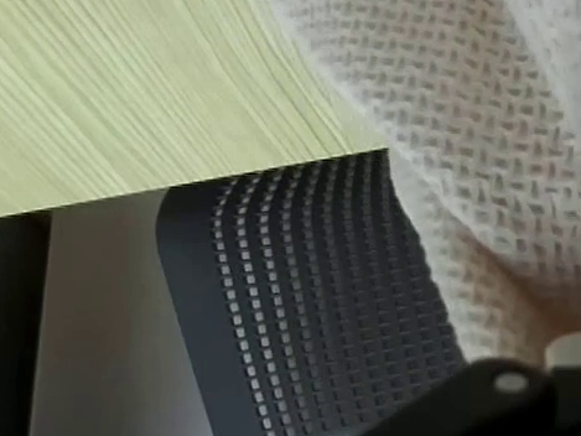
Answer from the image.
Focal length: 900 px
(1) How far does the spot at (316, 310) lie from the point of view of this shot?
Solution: It's 0.79 metres away.
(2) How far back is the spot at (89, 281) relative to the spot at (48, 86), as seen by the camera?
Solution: It's 1.39 metres deeper.
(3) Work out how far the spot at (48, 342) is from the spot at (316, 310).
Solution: approx 1.23 metres
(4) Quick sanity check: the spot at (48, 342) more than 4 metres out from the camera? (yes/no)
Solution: no
